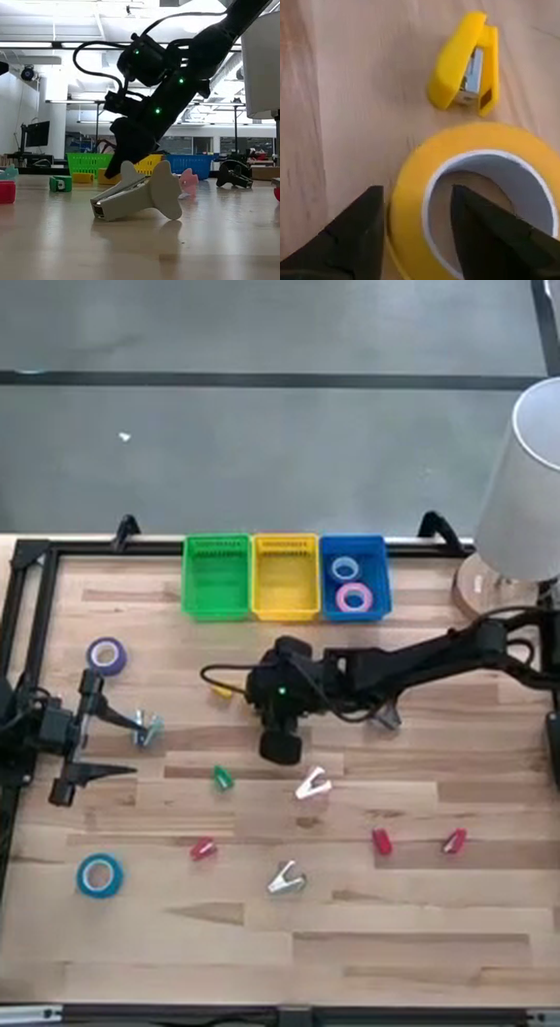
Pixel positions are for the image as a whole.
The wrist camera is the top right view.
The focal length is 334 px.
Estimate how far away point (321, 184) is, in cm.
12.1
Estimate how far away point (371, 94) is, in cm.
13.5
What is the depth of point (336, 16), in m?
0.146
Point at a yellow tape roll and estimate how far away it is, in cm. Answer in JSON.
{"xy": [408, 205], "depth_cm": 9.8}
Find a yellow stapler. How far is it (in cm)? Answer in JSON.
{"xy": [468, 62], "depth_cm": 13.0}
